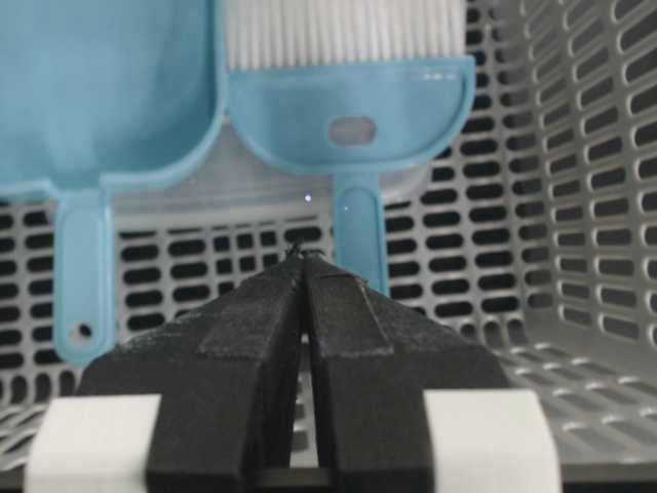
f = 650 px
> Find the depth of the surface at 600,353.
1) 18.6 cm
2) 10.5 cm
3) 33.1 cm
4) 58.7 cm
3
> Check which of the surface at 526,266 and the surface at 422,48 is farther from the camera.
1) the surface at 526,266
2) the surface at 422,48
1
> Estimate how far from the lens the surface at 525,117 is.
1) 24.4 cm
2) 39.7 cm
2
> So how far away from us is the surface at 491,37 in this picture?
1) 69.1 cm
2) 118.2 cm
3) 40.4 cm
3
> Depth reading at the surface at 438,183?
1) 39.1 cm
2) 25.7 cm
1
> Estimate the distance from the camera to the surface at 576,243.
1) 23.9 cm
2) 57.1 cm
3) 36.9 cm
3
